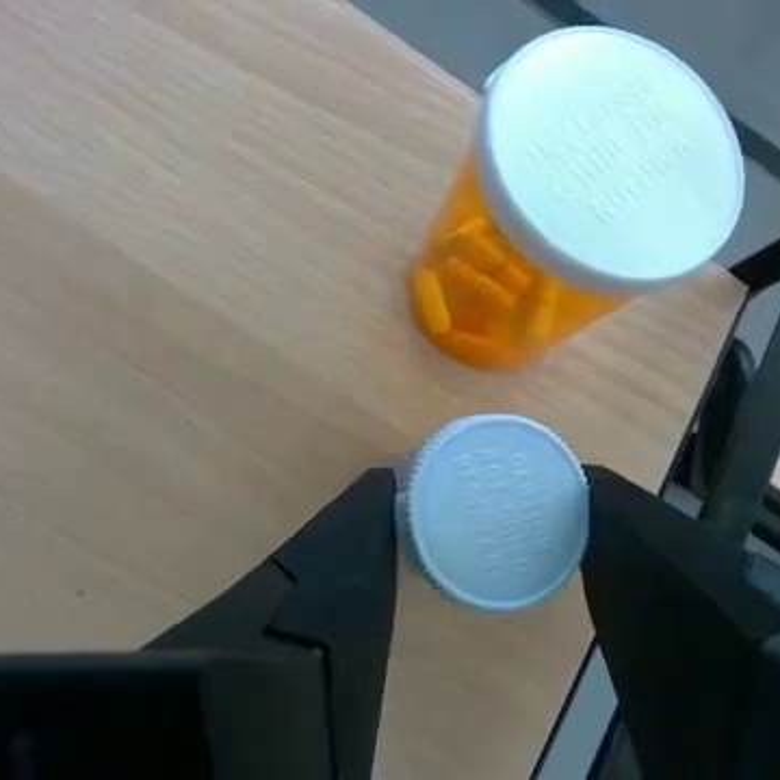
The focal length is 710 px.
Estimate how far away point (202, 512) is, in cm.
14.2
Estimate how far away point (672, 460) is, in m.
0.171
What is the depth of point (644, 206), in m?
0.106
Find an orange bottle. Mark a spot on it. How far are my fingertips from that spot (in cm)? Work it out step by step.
Where the fingertips would meet: pixel (501, 509), depth ≈ 10.9 cm
Orange bottle: pixel (592, 206), depth ≈ 10.4 cm
Ahead = object depth − fingertip depth = 10.4 − 10.9 = -0.5 cm
Right of the fingertips ≈ 1.3 cm
Down from the fingertips ≈ -4.5 cm
Distance = √(ahead² + right² + down²) = √((-0.5)² + 1.3² + (-4.5)²) = 4.7 cm
